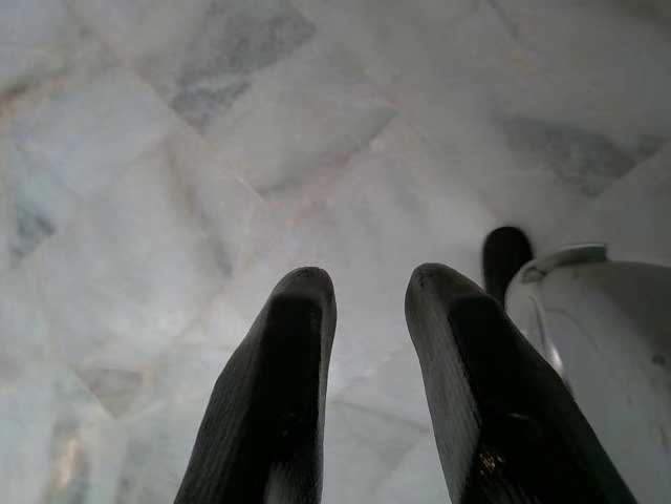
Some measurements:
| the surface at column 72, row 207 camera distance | 73.9 centimetres |
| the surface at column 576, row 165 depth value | 60.1 centimetres |
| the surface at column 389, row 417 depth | 65.6 centimetres |
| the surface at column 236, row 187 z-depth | 67.9 centimetres |
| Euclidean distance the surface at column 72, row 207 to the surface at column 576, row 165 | 80.6 centimetres |
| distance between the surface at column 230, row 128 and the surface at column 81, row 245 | 33.5 centimetres |
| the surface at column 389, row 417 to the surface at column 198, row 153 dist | 50.9 centimetres |
